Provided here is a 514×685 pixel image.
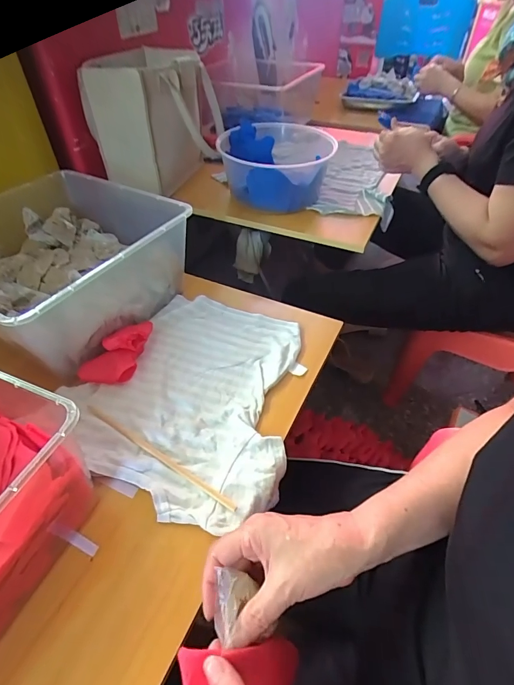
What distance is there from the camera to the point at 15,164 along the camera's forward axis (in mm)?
775

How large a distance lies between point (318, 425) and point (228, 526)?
0.556 m

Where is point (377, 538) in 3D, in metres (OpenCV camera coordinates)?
(0.091, 0.149, 0.286)

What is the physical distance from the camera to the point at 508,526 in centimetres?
20.6

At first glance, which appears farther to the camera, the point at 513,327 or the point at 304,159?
the point at 304,159

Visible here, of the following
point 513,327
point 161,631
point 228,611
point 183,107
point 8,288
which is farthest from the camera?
point 513,327

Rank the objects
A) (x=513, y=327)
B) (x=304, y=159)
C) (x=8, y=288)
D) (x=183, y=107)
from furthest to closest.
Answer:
(x=304, y=159) → (x=513, y=327) → (x=183, y=107) → (x=8, y=288)

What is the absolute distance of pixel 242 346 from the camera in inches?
21.62

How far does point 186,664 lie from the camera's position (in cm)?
26.2

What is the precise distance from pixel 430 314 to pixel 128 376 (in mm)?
606

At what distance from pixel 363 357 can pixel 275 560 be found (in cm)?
96.1

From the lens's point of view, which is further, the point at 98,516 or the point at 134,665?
the point at 98,516

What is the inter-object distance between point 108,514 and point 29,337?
0.756 feet

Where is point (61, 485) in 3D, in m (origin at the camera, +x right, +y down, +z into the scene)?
(-0.169, 0.123, 0.325)

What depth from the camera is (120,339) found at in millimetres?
506

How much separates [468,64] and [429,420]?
3.584 feet

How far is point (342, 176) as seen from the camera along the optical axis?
0.850 meters

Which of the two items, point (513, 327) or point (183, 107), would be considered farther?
point (513, 327)

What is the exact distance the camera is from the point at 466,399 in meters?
1.073

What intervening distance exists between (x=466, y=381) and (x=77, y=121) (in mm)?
1181

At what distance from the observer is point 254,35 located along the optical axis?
55.37 inches

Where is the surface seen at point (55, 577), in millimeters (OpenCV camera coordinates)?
(-186, 217, 348)

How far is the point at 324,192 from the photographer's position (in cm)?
78.5
